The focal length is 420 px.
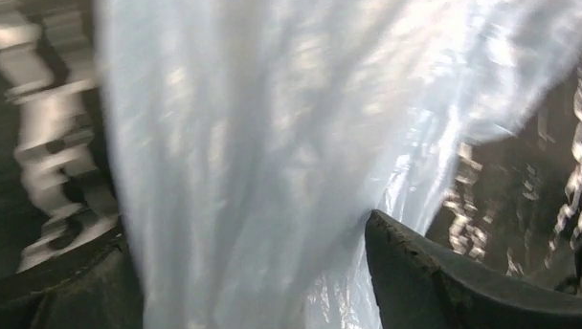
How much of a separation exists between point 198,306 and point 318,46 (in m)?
0.122

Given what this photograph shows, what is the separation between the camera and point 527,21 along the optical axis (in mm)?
241

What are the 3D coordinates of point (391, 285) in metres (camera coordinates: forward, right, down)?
(0.116, 0.028, 0.034)

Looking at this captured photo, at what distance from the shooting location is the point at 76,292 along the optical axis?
76mm

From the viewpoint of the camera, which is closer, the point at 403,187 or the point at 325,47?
the point at 325,47

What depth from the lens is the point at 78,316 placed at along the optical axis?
0.255 feet

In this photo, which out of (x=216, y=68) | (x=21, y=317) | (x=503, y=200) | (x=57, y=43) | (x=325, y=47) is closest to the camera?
(x=21, y=317)

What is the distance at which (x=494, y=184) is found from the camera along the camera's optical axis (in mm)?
278

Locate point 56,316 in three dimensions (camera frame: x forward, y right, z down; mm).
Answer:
(69, -41, 26)

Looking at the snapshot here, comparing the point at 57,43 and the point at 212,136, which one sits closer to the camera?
the point at 57,43

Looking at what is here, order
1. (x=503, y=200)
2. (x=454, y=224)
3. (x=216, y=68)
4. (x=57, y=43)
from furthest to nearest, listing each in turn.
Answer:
(x=503, y=200), (x=454, y=224), (x=216, y=68), (x=57, y=43)

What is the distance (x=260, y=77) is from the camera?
158 millimetres

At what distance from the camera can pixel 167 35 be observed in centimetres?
13.5

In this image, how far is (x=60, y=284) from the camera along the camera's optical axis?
0.248ft

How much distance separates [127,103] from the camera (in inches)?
5.36

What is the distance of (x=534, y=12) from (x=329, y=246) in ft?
0.587

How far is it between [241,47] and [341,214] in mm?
95

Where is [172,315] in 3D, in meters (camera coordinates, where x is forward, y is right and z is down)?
(0.173, -0.050, 0.064)

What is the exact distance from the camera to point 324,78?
6.84 inches

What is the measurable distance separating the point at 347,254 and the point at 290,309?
40mm

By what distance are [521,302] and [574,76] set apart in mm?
281

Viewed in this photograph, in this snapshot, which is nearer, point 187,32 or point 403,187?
point 187,32

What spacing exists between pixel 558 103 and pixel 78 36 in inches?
11.63
